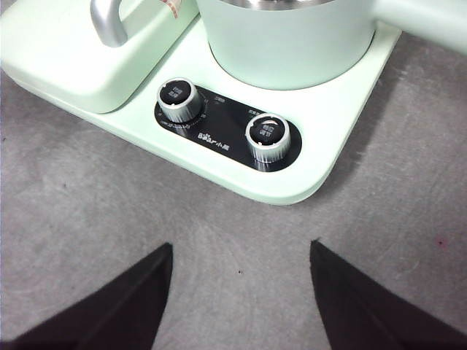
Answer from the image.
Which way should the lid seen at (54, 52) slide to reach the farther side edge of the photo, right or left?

right

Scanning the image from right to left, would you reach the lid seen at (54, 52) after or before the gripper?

after

